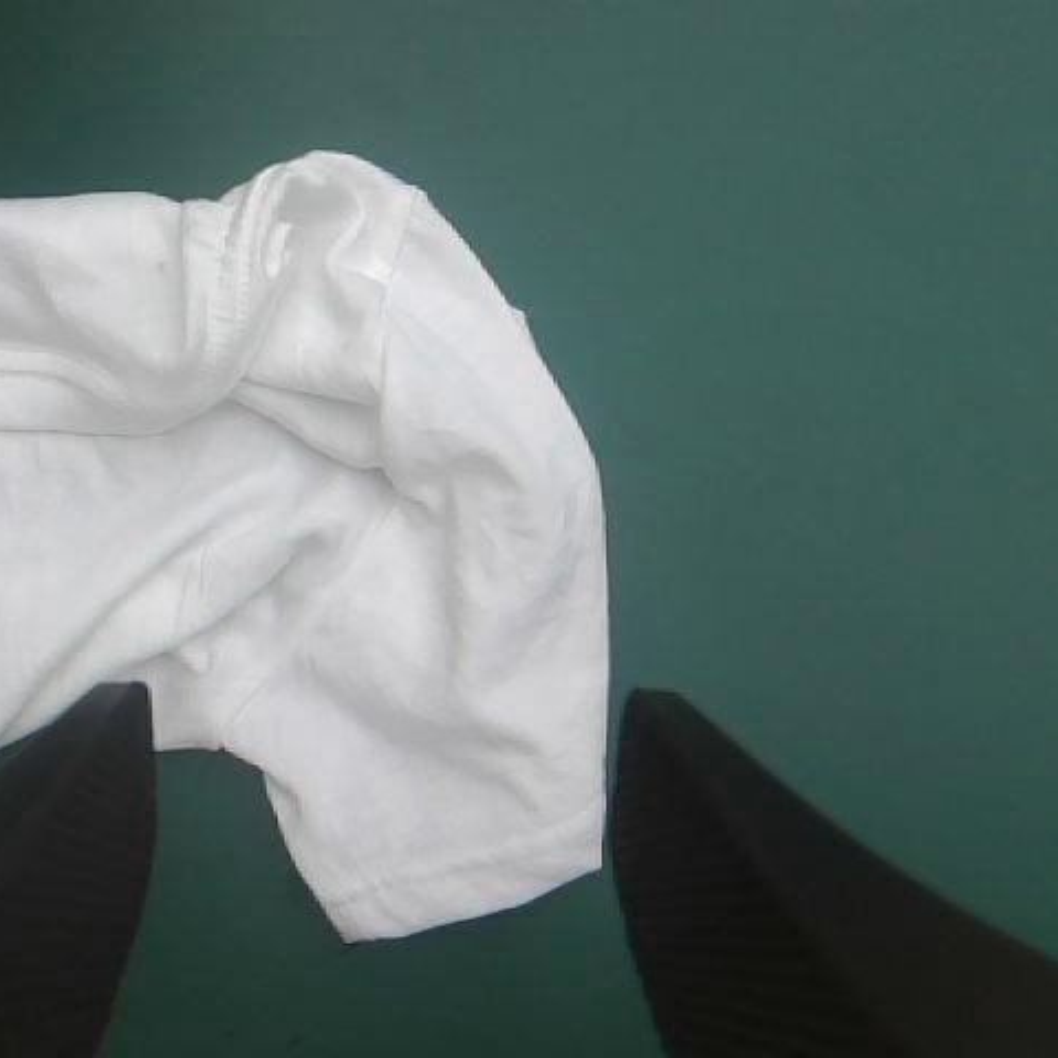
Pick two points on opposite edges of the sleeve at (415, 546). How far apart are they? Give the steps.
Real size ≈ 20.5 cm
Edge pixels: (414, 931), (417, 190)
Size in pixels = √((417 − 414)² + (931 − 190)²) = 741 px
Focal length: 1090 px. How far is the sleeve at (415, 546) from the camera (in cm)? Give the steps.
Distance = focal length × real size / size in pixels = 1090 × 20.5 / 741 = 30.2 cm
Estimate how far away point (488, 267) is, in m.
0.327
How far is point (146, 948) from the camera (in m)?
0.321
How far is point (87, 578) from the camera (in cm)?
31.9
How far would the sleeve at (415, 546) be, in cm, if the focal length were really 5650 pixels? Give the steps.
Distance = focal length × real size / size in pixels = 5650 × 20.5 / 741 = 156.3 cm
